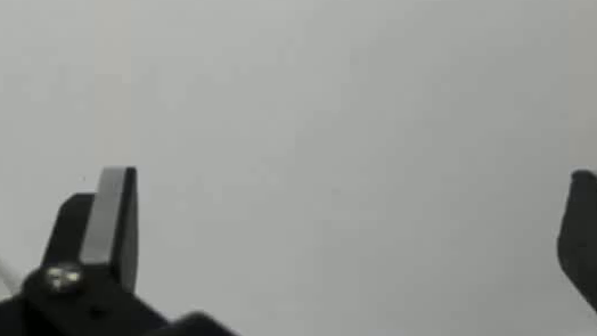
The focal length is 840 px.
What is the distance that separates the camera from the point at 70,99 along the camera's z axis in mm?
384

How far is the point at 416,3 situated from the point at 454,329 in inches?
6.86

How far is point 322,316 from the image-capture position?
1.438ft

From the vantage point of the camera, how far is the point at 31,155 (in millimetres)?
403

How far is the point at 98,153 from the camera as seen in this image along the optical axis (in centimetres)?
39.8

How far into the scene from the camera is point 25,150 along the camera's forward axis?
40.3cm

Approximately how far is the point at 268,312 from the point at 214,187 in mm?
80

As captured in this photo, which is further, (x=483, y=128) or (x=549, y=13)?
(x=483, y=128)

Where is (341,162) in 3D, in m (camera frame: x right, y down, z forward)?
(0.019, -0.003, 0.388)

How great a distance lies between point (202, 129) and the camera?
15.17 inches

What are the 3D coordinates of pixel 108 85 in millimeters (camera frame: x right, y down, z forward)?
(-88, -38, 378)

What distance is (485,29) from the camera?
0.347 meters

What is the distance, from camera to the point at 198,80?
0.372 meters

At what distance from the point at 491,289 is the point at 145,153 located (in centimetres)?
17.9

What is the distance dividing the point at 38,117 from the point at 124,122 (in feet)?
0.143

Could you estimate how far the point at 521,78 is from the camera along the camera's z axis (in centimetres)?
35.8

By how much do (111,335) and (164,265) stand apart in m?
0.332

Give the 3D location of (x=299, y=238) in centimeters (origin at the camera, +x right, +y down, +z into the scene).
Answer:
(-0.1, 3.4, 41.3)

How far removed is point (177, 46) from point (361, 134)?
0.092m
